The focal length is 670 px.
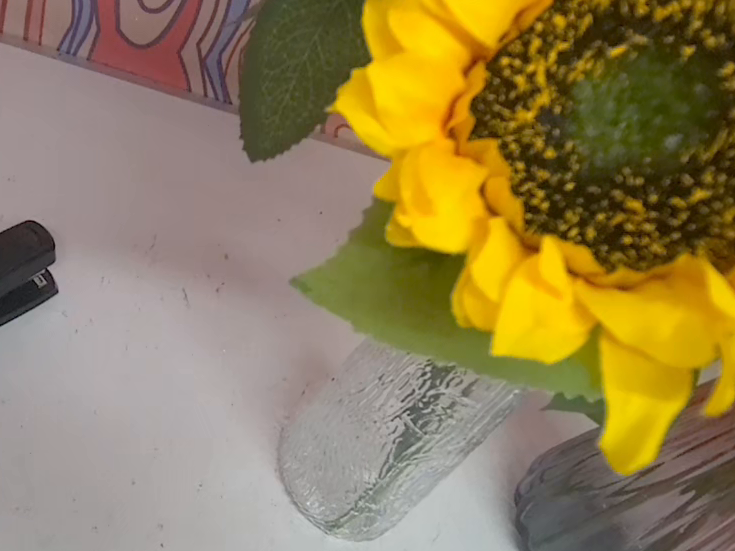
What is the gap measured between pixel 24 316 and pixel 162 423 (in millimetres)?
110

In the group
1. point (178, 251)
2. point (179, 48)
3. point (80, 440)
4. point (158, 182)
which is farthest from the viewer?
point (179, 48)

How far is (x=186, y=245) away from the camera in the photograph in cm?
48.4

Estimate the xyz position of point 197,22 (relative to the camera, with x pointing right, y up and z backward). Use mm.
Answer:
(-153, 207, -584)

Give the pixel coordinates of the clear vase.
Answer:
(386, 451)

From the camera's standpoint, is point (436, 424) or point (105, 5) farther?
point (105, 5)

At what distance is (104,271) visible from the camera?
436 mm

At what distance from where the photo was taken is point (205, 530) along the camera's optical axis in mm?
362

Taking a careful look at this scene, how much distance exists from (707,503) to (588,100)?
1.050 ft

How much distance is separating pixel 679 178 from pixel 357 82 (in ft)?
0.167

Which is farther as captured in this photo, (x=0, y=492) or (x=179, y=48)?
(x=179, y=48)

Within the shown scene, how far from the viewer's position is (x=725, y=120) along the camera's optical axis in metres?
0.120

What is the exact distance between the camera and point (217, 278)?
0.477m

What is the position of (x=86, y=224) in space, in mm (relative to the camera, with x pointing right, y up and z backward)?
(-203, 35, -453)

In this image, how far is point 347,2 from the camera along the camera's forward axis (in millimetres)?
173

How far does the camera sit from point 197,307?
454mm

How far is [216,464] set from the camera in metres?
0.389
